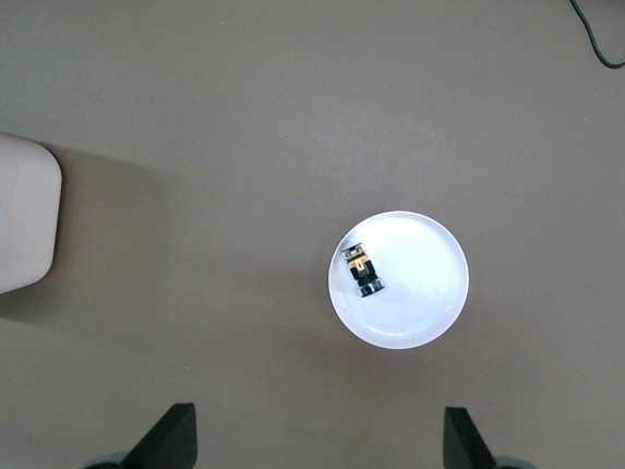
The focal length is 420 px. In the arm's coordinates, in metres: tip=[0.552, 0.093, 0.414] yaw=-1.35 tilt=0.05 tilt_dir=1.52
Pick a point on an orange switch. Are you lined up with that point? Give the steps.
Orange switch: at (364, 272)
Where the gripper would land: (355, 279)
Gap right in the image ≈ 0.012 m
Gap up in the image ≈ 0.010 m
Image right, in the arm's axes = (cos(yaw), sin(yaw)) = (cos(-1.35), sin(-1.35)) = (0.219, -0.976)
Image up, in the arm's axes = (-sin(yaw), cos(yaw)) = (0.976, 0.219)
Move = gap right · image right + gap up · image up = 0.012 · (0.219, -0.976) + 0.010 · (0.976, 0.219) = (0.012, -0.010) m
New position = tip + move = (0.552, 0.093) + (0.012, -0.010) = (0.564, 0.083) m
Distance to move = √(0.012² + (-0.010)²) = 0.016 m
Lined up (within 0.02 m)? 0.016 < 0.02, so yes
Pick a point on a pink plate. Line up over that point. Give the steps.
Pink plate: at (430, 304)
Where the gripper would land: (355, 279)
Gap right in the image ≈ 0.101 m
Gap up in the image ≈ -0.040 m
Image right, in the arm's axes = (cos(yaw), sin(yaw)) = (cos(-1.35), sin(-1.35)) = (0.219, -0.976)
Image up, in the arm's axes = (-sin(yaw), cos(yaw)) = (0.976, 0.219)
Move = gap right · image right + gap up · image up = 0.101 · (0.219, -0.976) + (-0.040) · (0.976, 0.219) = (-0.017, -0.107) m
New position = tip + move = (0.552, 0.093) + (-0.017, -0.107) = (0.535, -0.014) m
Distance to move = √((-0.017)² + (-0.107)²) = 0.108 m
Already lined up (within 0.02 m)? 0.108 ≥ 0.02, so no
